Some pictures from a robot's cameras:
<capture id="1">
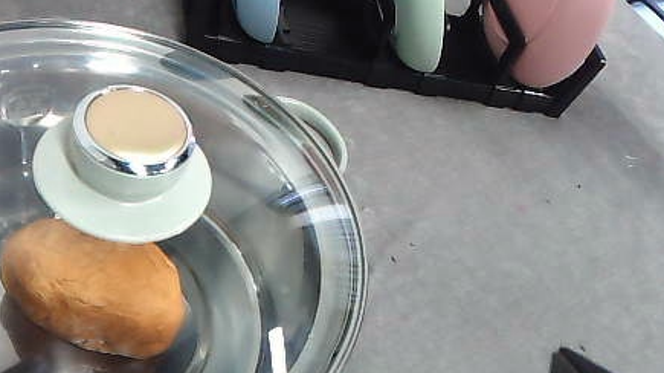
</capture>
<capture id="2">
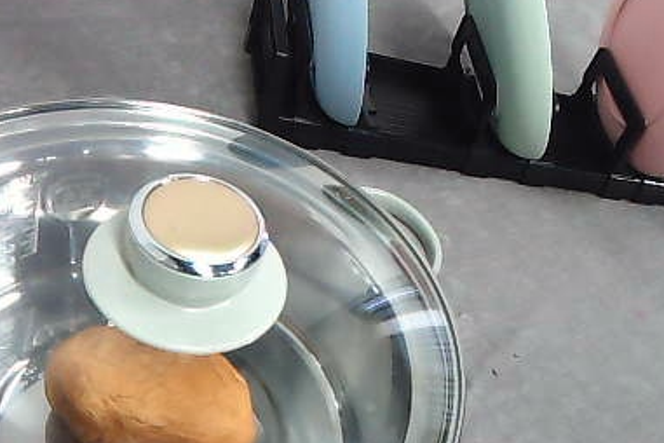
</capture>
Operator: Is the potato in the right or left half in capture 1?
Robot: left
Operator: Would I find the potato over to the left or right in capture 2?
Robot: left
